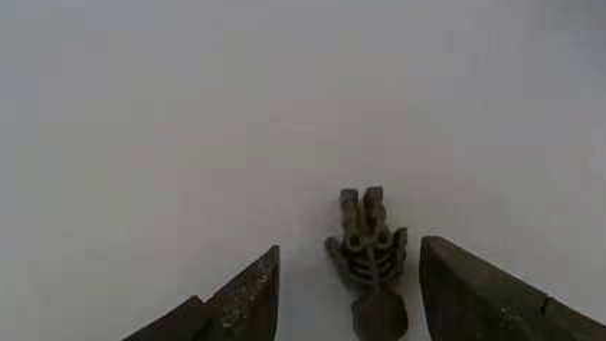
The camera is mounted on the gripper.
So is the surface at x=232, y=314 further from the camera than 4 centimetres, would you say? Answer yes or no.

yes

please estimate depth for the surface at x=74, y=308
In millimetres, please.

110 millimetres

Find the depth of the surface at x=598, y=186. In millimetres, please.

120 millimetres

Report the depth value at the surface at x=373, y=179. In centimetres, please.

12.0 centimetres

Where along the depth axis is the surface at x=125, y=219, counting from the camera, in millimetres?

116 millimetres

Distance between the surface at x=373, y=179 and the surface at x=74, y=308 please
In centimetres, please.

8.0 centimetres

